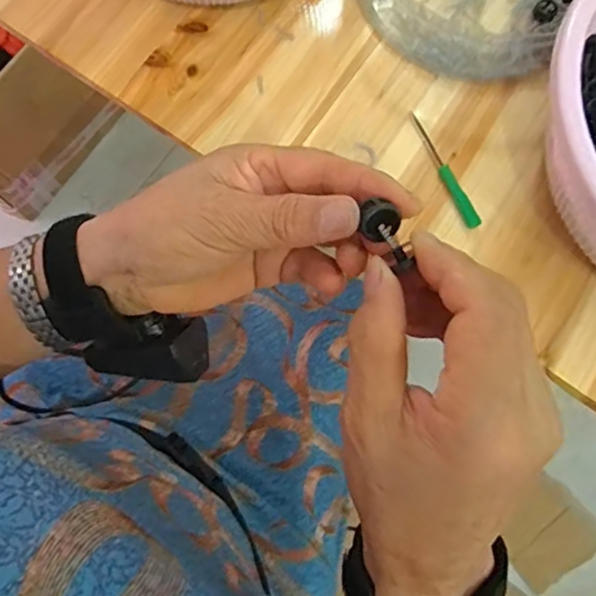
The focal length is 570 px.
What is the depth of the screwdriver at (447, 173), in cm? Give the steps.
Edges: (410, 115), (477, 228)
Actual size across the line of sight ≈ 9.5 cm
Size in the image = √((477 − 410)² + (228 − 115)²) = 131 px
Depth = focal length × actual size / size in the image = 570 × 9.5 / 131 = 41.3 cm
